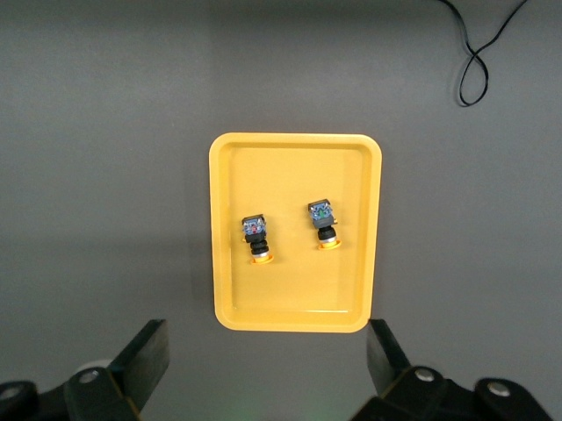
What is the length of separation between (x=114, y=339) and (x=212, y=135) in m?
0.42

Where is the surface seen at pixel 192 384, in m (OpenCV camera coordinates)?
(-0.174, 0.332, 0.647)

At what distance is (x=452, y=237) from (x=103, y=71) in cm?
62.6

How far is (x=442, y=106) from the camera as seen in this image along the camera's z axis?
523 mm

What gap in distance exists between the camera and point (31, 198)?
577mm

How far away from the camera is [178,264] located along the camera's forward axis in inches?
23.39

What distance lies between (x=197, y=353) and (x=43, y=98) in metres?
0.51

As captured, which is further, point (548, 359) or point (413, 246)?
point (548, 359)

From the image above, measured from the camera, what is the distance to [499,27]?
0.50 meters

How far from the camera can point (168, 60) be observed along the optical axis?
52.2cm

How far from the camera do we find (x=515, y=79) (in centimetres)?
51.1

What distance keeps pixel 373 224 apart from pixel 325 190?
94 millimetres

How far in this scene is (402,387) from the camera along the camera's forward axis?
0.10 m

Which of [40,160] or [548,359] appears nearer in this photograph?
[40,160]

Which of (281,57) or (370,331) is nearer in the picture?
(370,331)

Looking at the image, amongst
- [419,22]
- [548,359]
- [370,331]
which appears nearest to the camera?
[370,331]

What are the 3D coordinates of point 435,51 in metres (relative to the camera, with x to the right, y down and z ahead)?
(0.229, -0.242, 0.506)

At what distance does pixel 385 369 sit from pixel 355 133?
46.0 centimetres

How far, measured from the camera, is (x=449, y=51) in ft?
1.66

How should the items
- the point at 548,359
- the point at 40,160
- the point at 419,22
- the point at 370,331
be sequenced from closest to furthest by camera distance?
1. the point at 370,331
2. the point at 419,22
3. the point at 40,160
4. the point at 548,359

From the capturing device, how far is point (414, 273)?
1.912 ft

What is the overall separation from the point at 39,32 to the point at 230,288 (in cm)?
50.6

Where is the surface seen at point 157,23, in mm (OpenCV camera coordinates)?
(-191, -287, 511)
